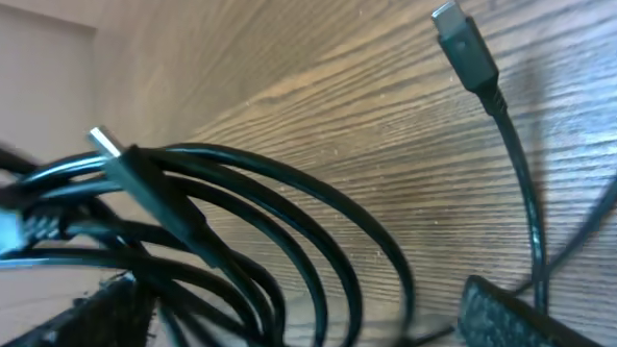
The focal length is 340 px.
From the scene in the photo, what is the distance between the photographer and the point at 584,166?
0.127 metres

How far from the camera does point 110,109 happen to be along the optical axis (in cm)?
70.1

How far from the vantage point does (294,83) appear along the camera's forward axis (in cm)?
25.4

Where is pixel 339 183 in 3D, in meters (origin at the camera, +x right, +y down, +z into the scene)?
(0.020, 0.007, 0.223)

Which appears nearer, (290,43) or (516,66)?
(516,66)

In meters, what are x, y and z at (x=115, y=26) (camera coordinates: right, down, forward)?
(-0.381, -0.290, 0.661)

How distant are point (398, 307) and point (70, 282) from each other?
810 mm

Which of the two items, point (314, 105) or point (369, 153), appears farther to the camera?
point (314, 105)

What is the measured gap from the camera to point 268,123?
0.918 feet

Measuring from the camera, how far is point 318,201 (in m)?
0.238

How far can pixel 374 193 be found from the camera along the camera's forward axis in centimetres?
20.1

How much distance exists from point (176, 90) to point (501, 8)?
1.241 feet

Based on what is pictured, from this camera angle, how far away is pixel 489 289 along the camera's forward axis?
8.2 cm

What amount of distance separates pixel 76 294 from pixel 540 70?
913 millimetres

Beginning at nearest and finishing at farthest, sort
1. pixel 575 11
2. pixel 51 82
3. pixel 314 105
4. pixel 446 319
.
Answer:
1. pixel 575 11
2. pixel 446 319
3. pixel 314 105
4. pixel 51 82

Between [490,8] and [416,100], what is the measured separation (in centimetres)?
5.3

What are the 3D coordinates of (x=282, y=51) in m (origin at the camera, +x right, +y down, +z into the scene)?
(-0.020, -0.096, 0.263)

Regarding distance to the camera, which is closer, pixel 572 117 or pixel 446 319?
pixel 572 117

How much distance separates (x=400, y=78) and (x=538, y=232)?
3.98 inches

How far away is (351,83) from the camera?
0.696 feet

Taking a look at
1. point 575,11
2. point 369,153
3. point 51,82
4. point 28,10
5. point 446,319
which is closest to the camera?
point 575,11

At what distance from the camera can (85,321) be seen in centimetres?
6.6

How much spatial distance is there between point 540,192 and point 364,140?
9.6 cm
